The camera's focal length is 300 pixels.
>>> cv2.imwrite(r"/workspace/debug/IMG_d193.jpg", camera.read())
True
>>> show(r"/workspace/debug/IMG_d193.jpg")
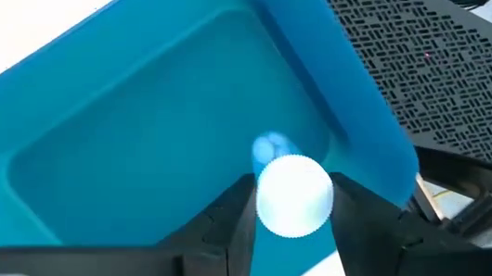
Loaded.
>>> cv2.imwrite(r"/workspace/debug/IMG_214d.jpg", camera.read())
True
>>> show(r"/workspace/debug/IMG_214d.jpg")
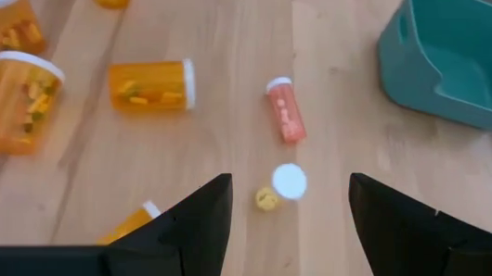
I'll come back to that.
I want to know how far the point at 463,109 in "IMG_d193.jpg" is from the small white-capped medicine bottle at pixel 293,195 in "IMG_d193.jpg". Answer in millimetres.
512
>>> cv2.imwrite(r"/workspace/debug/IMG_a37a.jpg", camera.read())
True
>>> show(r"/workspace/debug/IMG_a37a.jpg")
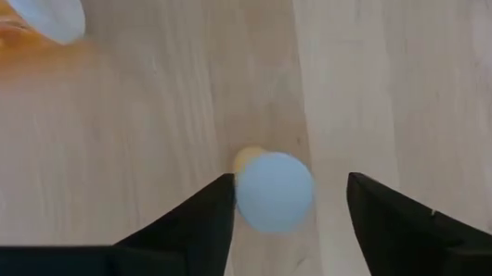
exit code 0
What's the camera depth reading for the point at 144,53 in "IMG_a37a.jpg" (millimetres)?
156
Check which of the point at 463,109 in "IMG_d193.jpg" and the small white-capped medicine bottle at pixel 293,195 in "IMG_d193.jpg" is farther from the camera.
point at 463,109 in "IMG_d193.jpg"
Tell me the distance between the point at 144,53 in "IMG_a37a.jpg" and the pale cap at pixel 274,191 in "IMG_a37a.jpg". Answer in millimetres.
104
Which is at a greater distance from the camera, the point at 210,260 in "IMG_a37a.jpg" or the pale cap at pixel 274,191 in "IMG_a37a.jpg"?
pale cap at pixel 274,191 in "IMG_a37a.jpg"
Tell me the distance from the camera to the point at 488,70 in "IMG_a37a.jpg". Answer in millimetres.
152
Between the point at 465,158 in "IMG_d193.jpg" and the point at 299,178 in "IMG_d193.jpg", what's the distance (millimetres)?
194
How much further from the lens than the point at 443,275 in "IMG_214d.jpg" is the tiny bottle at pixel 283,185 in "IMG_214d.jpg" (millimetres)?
155
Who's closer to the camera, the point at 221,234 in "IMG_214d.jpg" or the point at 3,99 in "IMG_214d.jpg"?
point at 221,234 in "IMG_214d.jpg"
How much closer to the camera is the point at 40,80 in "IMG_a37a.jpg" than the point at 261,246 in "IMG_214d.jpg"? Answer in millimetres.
94
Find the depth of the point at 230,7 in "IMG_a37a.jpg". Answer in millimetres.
153
